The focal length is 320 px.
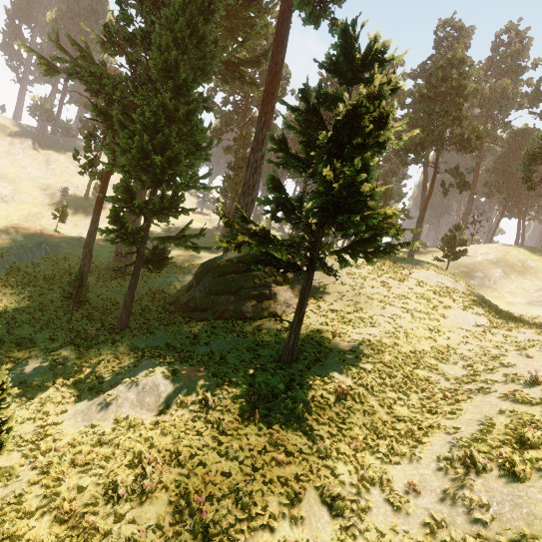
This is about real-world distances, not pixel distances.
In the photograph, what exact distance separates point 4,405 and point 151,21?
26016 mm

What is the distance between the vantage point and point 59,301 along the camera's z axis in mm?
24928

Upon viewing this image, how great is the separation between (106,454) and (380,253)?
45.8ft

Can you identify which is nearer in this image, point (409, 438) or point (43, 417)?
point (409, 438)

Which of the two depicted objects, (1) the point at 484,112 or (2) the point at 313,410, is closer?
(2) the point at 313,410

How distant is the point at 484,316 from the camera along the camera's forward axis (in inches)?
895

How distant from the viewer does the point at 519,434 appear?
34.2ft

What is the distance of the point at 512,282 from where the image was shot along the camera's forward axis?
37.8m

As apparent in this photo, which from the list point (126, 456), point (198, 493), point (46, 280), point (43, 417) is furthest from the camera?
point (46, 280)

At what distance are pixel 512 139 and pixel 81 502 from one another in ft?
251

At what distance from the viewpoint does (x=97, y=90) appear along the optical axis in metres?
26.3

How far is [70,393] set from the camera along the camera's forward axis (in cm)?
1510

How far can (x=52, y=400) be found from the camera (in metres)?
14.6

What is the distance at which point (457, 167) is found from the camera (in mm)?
36399

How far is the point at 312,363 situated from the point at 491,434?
742 centimetres

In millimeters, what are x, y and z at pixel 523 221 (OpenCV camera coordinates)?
(46850, -9436, 60877)

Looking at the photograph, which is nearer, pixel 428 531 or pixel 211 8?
pixel 428 531

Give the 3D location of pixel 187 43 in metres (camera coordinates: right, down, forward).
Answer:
(-5.26, -14.25, 19.13)

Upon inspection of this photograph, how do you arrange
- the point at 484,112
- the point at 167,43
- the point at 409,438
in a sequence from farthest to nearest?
the point at 484,112 → the point at 167,43 → the point at 409,438

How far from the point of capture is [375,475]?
10.5 metres

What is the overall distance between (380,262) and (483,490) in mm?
25064

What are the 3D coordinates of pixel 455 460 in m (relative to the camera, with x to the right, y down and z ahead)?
(5.77, 5.92, 10.54)

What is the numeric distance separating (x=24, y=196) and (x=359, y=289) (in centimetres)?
5972
